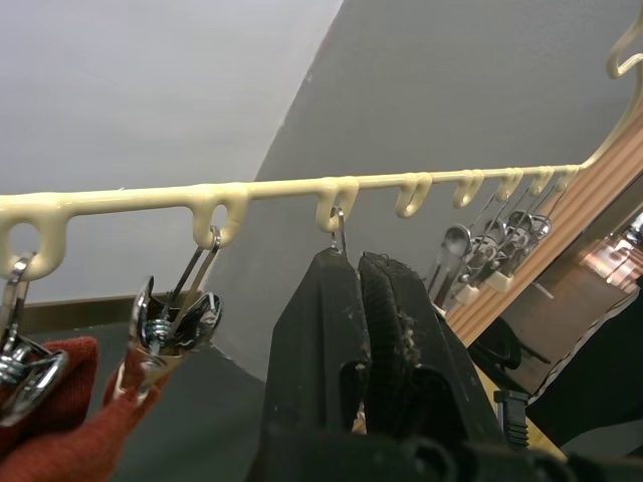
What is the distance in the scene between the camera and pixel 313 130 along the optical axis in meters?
0.81

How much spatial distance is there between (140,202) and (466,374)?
0.283 ft

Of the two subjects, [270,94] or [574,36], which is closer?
[574,36]

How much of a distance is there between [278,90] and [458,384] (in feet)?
2.84

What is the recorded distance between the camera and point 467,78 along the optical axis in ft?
2.12

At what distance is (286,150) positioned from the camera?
0.85m

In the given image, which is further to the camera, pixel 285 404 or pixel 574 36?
pixel 574 36

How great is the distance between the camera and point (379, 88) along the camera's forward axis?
72.9cm

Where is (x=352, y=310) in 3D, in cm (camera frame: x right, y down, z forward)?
(0.6, 1.2, 7.1)

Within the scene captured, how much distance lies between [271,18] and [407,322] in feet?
2.52

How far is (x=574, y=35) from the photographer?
0.54 m

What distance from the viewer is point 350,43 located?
29.41 inches

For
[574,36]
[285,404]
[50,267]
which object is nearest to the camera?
[285,404]

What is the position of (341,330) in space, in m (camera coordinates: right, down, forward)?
(0.004, 0.015, 0.067)

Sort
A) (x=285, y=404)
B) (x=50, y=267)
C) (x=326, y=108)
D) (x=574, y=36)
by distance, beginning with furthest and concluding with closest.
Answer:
(x=326, y=108) → (x=574, y=36) → (x=50, y=267) → (x=285, y=404)

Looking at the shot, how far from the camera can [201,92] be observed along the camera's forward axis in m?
0.74

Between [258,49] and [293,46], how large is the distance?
0.261 ft

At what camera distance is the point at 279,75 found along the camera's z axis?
2.712 ft

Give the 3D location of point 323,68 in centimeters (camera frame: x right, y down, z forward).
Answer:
(0.9, -33.5, 77.3)

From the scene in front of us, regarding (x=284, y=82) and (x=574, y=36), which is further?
(x=284, y=82)

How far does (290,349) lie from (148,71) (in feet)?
2.32

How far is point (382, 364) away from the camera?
0.232 ft

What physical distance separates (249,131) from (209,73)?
17.1cm
